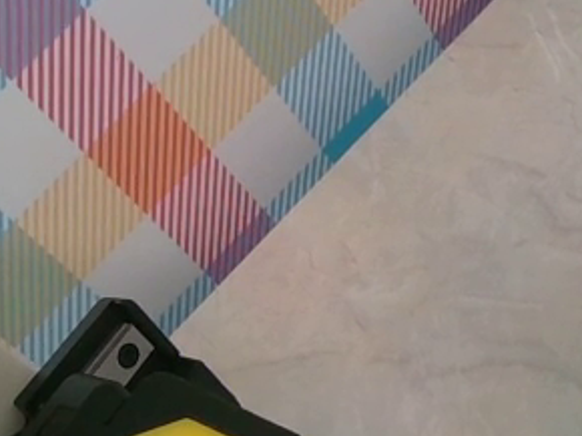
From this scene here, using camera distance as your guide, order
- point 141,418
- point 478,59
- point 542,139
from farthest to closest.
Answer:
point 478,59, point 542,139, point 141,418

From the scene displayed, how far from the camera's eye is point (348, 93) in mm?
818

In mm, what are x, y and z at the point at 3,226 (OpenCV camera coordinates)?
(-253, 7, 687)

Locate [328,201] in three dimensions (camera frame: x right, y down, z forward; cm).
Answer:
(3.4, -1.4, 72.0)

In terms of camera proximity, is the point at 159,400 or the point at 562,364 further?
the point at 562,364

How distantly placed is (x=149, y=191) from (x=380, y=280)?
0.841 ft

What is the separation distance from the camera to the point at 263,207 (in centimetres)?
80.8

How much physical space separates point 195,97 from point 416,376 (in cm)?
35.7

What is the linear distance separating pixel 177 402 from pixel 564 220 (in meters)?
0.435

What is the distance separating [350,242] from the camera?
659 mm

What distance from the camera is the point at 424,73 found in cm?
77.7

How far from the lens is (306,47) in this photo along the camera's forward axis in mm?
782

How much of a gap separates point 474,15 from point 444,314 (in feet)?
1.463

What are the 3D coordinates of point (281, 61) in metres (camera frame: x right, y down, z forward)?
(-0.009, -0.152, 0.773)

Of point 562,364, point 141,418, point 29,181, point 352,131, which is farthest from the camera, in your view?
point 352,131

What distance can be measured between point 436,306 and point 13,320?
1.292 feet

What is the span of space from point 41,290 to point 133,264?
0.089 metres

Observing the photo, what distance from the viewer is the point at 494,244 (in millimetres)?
556

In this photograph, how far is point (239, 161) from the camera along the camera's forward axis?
780mm

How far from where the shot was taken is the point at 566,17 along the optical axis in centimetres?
69.6

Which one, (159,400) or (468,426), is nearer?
(159,400)

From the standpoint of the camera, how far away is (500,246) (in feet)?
1.811

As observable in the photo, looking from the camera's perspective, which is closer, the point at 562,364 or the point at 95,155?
the point at 562,364
